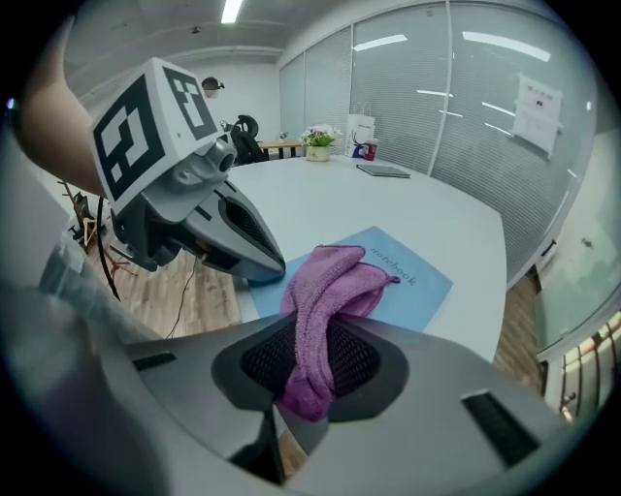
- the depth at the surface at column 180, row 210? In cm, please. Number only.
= 7.5
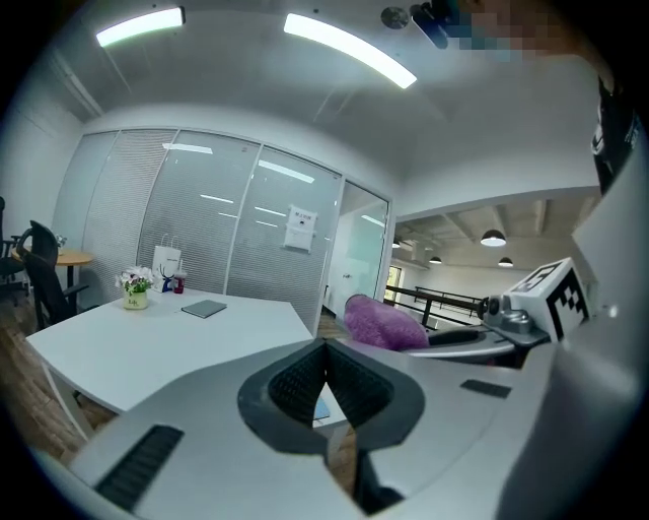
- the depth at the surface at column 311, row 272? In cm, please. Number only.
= 183.9
